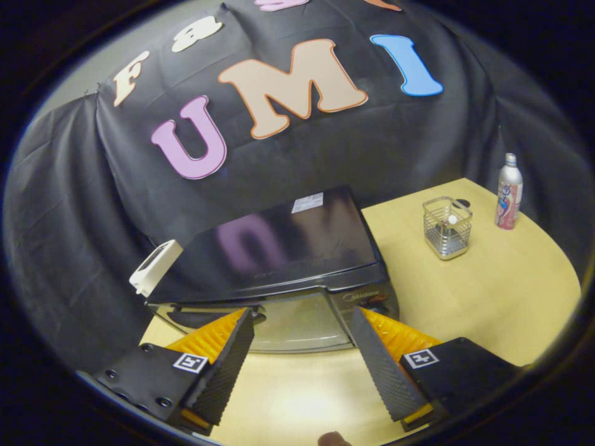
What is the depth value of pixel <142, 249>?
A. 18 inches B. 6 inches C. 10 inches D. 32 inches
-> D
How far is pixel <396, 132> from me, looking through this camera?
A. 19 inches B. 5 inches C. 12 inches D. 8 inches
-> A
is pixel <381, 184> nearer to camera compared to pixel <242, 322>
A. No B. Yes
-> A
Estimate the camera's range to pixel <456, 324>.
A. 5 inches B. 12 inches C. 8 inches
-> C
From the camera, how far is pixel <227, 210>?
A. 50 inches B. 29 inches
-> B
